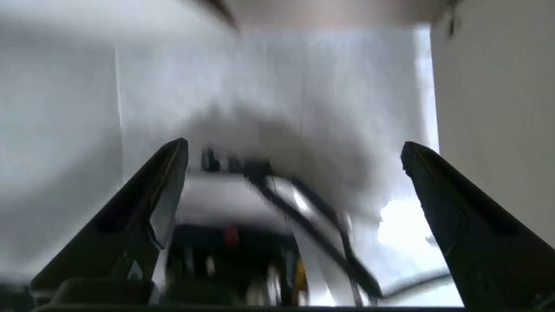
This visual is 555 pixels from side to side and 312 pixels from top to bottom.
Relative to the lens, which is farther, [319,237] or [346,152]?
[346,152]

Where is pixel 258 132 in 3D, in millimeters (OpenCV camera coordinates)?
(-49, -65, 798)

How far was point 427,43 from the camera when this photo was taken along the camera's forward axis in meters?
0.672

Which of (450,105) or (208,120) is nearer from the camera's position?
(450,105)

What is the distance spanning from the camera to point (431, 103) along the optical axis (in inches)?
27.07

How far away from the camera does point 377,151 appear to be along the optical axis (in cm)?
73.6

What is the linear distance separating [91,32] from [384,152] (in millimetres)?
744

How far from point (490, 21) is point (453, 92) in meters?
0.147

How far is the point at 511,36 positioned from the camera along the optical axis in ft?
1.028

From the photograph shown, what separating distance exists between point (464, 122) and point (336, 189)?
381mm

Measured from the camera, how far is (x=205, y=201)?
0.587 metres

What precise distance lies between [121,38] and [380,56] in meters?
0.626

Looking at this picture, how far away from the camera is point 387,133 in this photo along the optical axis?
724mm

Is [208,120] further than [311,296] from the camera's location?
Yes

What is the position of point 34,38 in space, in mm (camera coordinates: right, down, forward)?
(-538, -260, 628)

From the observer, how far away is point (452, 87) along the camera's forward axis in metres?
0.488

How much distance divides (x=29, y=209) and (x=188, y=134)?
0.410m

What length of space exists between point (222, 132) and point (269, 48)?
10.40 inches

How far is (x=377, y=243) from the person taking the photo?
781mm

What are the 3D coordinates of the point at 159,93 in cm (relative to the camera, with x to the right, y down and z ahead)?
(-34.7, -18.5, 84.2)

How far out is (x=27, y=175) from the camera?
2.103 feet
